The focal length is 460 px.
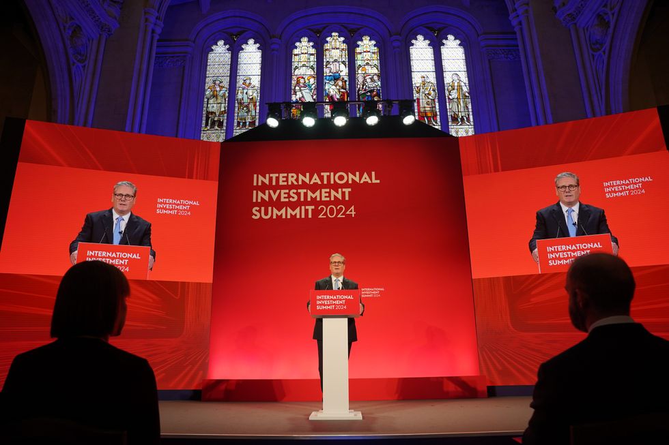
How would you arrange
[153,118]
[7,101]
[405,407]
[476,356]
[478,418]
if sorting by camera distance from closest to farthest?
[478,418] < [405,407] < [476,356] < [7,101] < [153,118]

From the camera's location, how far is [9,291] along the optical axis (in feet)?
17.7

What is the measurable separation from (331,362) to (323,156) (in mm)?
3389

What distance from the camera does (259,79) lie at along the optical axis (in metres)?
11.3

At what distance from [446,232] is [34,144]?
557 centimetres

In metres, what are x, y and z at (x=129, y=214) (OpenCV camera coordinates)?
(-2.71, -0.11, 6.05)

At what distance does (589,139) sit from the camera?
20.0ft

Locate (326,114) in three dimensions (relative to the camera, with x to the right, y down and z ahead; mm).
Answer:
(-188, -2596, 10930)

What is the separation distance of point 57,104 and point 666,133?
32.8ft

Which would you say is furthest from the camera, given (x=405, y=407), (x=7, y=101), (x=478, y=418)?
(x=7, y=101)

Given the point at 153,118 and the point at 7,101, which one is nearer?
the point at 7,101

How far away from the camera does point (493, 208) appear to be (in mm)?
6312

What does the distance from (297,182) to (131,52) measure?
5589mm

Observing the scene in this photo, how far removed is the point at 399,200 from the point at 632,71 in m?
5.60

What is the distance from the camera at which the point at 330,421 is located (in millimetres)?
4031

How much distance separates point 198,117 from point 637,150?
29.1ft

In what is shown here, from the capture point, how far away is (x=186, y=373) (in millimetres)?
5789

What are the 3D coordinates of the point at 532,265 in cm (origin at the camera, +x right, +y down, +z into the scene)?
(260, 56, 599)

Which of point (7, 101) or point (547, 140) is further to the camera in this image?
point (7, 101)

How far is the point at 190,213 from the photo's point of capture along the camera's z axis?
20.6 ft

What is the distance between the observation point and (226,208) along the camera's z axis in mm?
6543

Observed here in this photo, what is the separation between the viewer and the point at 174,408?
4883 millimetres

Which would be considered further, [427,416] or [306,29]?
[306,29]
